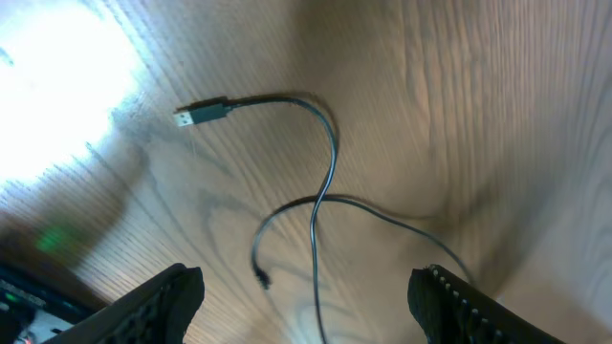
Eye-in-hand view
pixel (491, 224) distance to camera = 0.44 meters.
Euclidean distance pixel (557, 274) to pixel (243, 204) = 0.61 meters.
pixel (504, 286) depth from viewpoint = 0.54 meters.
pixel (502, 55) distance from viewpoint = 0.30 meters.
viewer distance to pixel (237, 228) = 0.32 meters.
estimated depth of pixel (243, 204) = 0.31 meters.
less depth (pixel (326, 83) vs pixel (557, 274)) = Pixel (326, 83).
